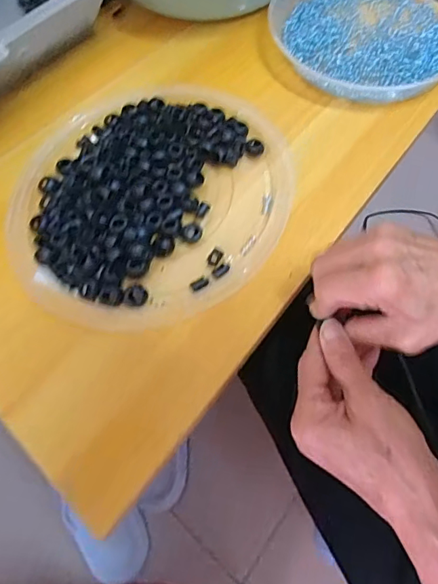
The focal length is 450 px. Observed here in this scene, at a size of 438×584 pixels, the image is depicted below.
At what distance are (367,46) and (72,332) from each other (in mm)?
393

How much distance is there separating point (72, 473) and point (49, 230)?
0.177 metres

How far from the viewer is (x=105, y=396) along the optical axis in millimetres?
367

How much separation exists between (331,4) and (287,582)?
32.20 inches

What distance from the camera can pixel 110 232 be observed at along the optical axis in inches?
15.57

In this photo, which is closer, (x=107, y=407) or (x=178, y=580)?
(x=107, y=407)

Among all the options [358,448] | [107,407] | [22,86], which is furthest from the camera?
[22,86]

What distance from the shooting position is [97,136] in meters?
0.448

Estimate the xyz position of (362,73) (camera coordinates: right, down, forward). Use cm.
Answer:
(15.0, -23.2, 41.7)

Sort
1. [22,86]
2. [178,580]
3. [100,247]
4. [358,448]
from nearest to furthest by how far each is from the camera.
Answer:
[358,448]
[100,247]
[22,86]
[178,580]

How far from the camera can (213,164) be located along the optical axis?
41.9 cm

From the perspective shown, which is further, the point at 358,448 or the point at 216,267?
the point at 216,267

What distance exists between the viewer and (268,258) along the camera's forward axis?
0.385 m

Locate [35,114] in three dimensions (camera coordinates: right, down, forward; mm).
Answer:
(-190, -195, 490)

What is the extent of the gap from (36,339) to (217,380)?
0.130 metres

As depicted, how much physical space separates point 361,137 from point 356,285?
8.12 inches

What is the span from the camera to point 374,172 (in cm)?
39.0

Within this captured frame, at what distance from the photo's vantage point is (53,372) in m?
0.370

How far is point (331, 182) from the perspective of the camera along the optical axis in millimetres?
394

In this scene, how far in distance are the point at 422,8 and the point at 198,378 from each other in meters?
0.473

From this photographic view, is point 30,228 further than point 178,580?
No

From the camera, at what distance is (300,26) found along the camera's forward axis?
1.470ft

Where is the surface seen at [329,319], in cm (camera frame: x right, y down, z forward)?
(7.5, 1.3, 30.7)
